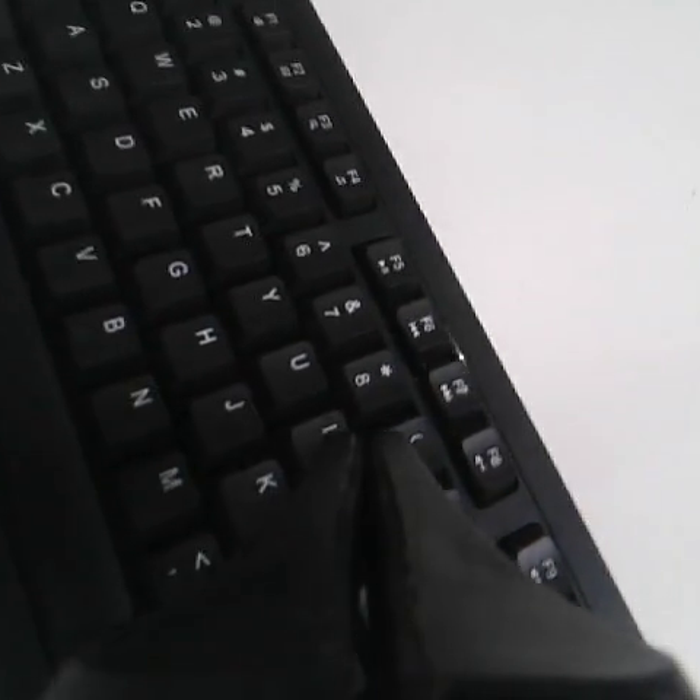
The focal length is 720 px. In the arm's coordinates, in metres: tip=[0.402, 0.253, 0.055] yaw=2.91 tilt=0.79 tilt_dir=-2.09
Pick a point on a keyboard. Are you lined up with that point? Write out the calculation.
Keyboard: pixel (174, 276)
Where the gripper would land if lowered straight down: (299, 546)
Offset right in the image: about -0.034 m
Offset up in the image: about 0.063 m
Image right, in the arm's axes = (cos(yaw), sin(yaw)) = (cos(2.91), sin(2.91)) = (-0.973, 0.230)
Image up, in the arm's axes = (-sin(yaw), cos(yaw)) = (-0.230, -0.973)
Move = offset right * image right + offset up * image up = -0.034 * (-0.973, 0.230) + 0.063 * (-0.230, -0.973) = (0.019, -0.069) m
Goal = tip + move = (0.402, 0.253) + (0.019, -0.069) = (0.421, 0.184) m
Length of the move = sqrt(0.019^2 + (-0.069)^2) = 0.072 m
Lined up (within 0.02 m)? 0.072 >= 0.02, so no
